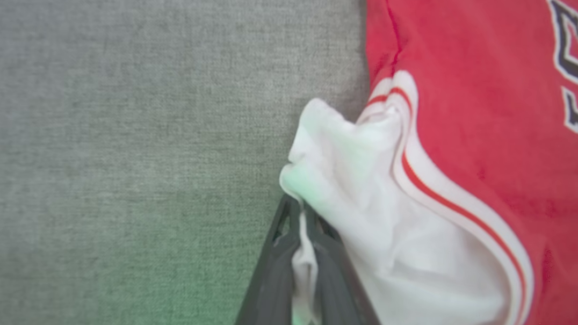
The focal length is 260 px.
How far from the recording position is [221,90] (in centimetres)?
10.4

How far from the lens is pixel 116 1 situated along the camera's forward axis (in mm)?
108

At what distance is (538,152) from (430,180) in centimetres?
5.7

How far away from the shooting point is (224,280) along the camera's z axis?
100mm

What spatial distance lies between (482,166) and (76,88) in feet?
0.551

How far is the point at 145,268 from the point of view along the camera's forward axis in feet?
0.327

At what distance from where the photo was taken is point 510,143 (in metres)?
0.107

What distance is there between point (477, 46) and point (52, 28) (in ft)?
0.589

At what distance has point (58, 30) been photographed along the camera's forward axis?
106mm

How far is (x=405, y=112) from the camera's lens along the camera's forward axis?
101 millimetres

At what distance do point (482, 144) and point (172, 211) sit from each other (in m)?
0.129

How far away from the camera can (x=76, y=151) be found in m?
0.100

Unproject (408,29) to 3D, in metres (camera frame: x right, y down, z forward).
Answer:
(0.051, -0.057, 0.108)

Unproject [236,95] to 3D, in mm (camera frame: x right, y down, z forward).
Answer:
(-20, -26, 104)

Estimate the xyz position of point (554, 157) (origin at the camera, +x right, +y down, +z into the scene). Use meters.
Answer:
(0.120, -0.002, 0.108)

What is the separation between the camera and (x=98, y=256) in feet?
0.326

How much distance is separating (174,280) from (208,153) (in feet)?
0.160

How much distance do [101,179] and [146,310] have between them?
0.171 feet
